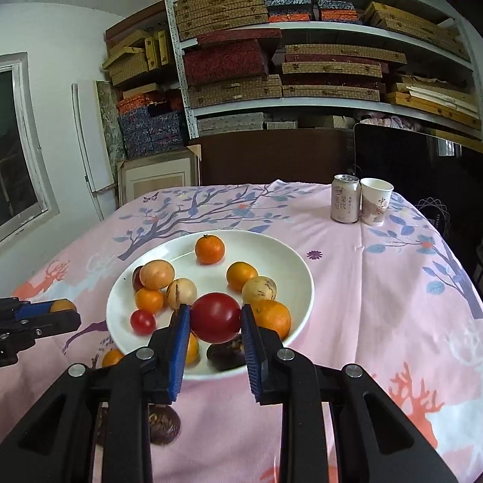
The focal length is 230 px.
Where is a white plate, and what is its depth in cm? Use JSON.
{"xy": [275, 260], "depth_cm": 31.5}
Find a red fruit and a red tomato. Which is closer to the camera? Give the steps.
Red fruit: at (137, 284), depth ≈ 29.2 cm
Red tomato: at (215, 321), depth ≈ 12.5 cm
Depths: 12.5 < 29.2
Answer: red tomato
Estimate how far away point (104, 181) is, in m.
1.444
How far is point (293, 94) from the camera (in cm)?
91.6
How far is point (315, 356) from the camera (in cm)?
19.8
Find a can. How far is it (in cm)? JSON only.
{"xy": [345, 201], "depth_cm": 39.0}
